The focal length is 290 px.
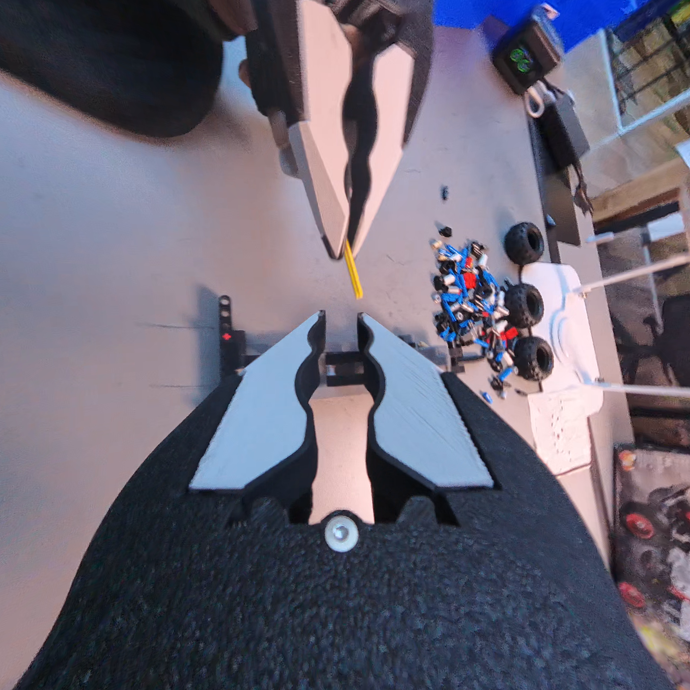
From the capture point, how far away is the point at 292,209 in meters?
0.234

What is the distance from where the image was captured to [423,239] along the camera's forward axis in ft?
1.006

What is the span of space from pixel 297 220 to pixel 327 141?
0.104 metres

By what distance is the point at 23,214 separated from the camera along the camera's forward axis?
0.154 meters

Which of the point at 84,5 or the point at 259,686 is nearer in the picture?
the point at 259,686

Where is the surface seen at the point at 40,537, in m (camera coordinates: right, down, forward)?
(-0.148, 0.094, 0.142)

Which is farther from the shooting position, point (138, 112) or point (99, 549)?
point (138, 112)

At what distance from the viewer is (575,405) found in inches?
15.86

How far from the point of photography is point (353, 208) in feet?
0.527

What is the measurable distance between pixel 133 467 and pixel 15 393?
2.58 inches

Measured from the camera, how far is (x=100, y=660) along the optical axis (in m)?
0.039

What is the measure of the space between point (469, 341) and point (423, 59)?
0.236 m

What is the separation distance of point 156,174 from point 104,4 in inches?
3.50

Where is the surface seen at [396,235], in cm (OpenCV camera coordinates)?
(5.0, -10.8, 28.8)

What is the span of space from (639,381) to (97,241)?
3.311 meters

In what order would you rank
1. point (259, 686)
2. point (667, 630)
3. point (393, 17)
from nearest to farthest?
point (259, 686) < point (393, 17) < point (667, 630)

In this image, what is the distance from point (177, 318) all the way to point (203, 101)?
0.149 metres

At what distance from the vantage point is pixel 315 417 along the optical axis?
0.222 metres

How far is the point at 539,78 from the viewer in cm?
42.3

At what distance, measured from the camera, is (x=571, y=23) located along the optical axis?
1.571ft

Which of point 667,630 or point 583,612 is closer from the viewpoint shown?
point 583,612

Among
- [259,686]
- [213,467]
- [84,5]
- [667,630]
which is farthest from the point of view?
[667,630]

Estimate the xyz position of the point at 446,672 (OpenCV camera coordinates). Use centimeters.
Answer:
(1.3, 4.2, 3.8)
